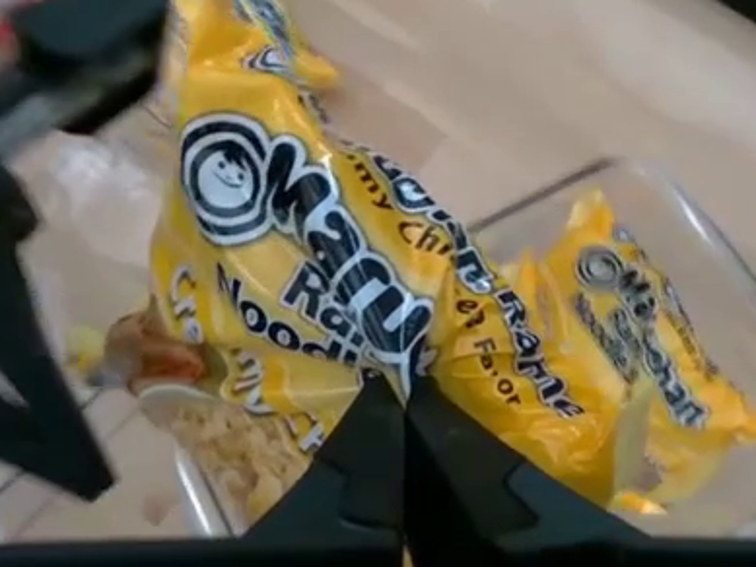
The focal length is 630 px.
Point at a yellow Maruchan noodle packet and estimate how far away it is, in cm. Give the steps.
Location: (615, 301)
Endpoints: (548, 252), (711, 474)
Size in pixels = √((711 - 548)² + (474 - 252)²) = 275 px
Physical size ≈ 12.2 cm
Distance from the camera = focal length × physical size / size in pixels = 630 × 12.2 / 275 = 27.9 cm
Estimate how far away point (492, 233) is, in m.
0.377
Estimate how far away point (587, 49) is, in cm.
41.0
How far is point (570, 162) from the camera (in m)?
0.390
